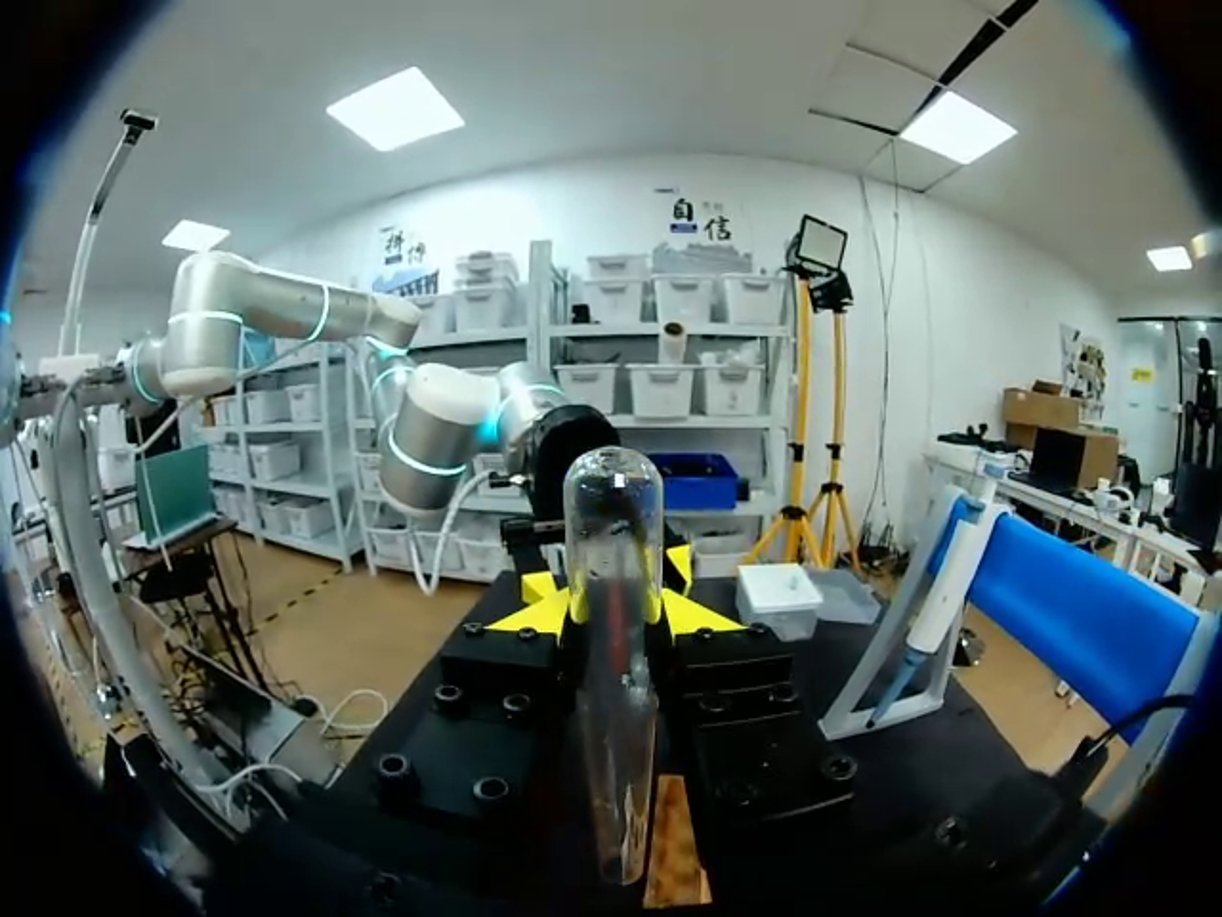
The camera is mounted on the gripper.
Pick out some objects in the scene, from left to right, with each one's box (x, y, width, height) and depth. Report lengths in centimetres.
white storage bin: [283, 501, 51, 38], 218.0 cm
white storage bin: [355, 453, 27, 42], 195.9 cm
white storage bin: [453, 285, 61, 47], 186.3 cm
white storage bin: [454, 539, 56, 42], 194.8 cm
white storage bin: [456, 250, 63, 38], 181.0 cm
white storage bin: [556, 363, 63, 52], 182.4 cm
white storage bin: [582, 279, 63, 46], 182.1 cm
white storage bin: [588, 254, 61, 27], 180.4 cm
white storage bin: [628, 365, 69, 53], 170.5 cm
blue plastic bin: [649, 453, 90, 57], 175.8 cm
white storage bin: [653, 275, 61, 52], 173.3 cm
white storage bin: [701, 365, 63, 51], 173.3 cm
white storage bin: [724, 273, 66, 52], 166.8 cm

